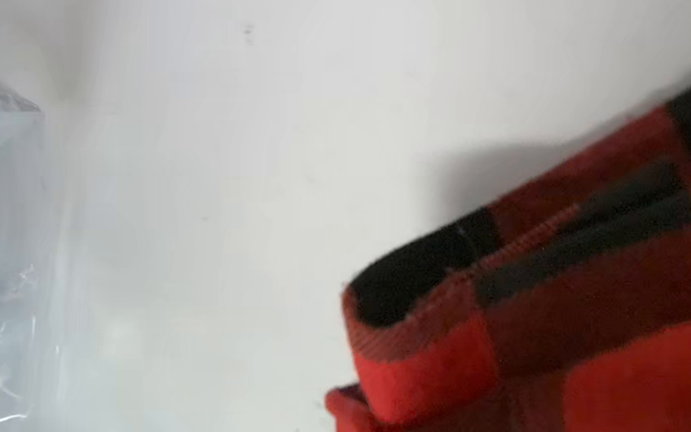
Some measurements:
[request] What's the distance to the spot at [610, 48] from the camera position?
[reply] about 94 millimetres
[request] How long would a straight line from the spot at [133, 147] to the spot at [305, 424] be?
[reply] about 121 millimetres
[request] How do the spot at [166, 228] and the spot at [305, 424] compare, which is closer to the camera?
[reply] the spot at [305, 424]
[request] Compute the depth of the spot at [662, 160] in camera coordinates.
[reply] about 77 millimetres
